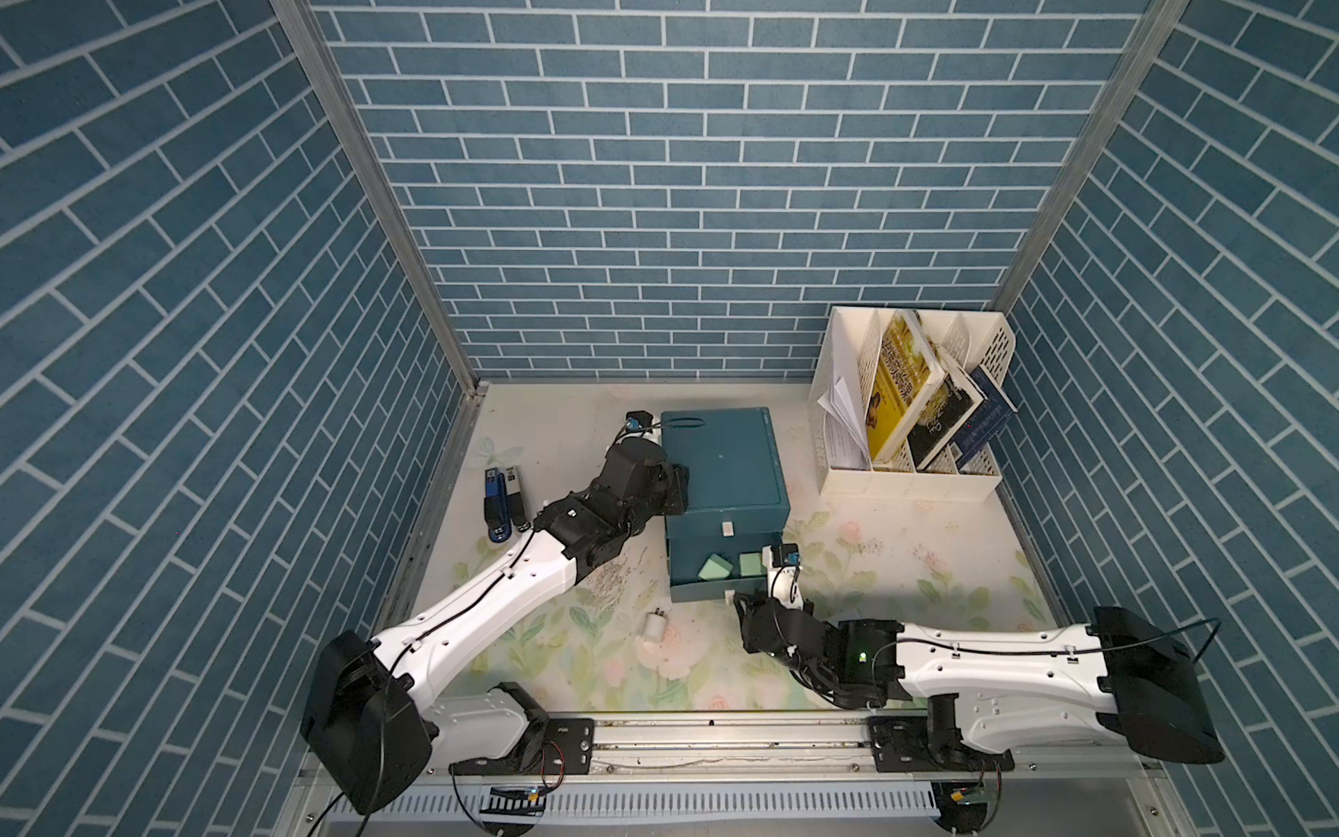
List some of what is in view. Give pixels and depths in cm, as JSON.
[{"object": "yellow book", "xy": [908, 372], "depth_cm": 94.5}, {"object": "white vent grille", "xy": [475, 798], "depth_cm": 71.6}, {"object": "black Moon and Sixpence book", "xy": [956, 397], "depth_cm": 94.6}, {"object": "metal base rail", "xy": [622, 746], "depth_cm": 76.7}, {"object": "blue stapler", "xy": [500, 529], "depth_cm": 96.5}, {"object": "black stapler", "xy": [512, 486], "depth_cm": 101.5}]
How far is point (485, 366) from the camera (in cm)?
124.7
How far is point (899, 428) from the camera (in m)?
0.986
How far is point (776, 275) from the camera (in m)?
1.050
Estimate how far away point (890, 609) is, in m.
0.887
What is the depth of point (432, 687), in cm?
42.5
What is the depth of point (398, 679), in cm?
40.5
